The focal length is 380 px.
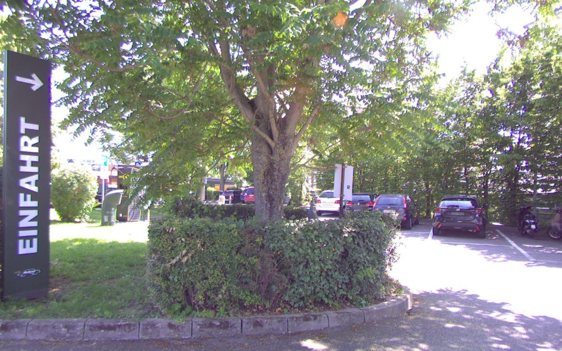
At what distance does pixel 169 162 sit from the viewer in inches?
349

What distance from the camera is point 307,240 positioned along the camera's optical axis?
4.35 meters

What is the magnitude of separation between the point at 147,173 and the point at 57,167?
25.6 ft

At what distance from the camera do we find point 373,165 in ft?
77.0

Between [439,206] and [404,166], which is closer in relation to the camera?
[439,206]

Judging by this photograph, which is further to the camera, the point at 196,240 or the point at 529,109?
the point at 529,109

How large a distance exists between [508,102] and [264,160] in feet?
39.8

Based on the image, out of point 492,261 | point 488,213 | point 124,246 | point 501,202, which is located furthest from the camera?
point 488,213

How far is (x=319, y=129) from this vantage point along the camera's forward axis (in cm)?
878

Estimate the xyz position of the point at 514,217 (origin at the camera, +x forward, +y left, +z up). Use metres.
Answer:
(15.06, -8.95, -1.56)

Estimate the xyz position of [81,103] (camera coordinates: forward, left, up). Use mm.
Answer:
(7577, 4115, 1426)

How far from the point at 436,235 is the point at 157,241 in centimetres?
1199

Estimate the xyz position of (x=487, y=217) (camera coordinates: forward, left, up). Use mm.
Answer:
(17875, -9434, -1893)

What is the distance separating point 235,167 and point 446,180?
13.0m

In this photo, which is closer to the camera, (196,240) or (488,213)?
(196,240)

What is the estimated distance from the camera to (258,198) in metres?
6.51

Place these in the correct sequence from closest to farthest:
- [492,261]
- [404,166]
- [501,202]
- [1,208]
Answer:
[1,208] → [492,261] → [501,202] → [404,166]

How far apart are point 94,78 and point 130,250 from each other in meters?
4.08

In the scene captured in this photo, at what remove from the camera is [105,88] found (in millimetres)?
4076

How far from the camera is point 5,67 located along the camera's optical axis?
13.8 feet

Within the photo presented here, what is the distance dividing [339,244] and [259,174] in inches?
95.1

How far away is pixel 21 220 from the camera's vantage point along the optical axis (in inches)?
170

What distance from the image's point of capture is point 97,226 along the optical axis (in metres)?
11.7
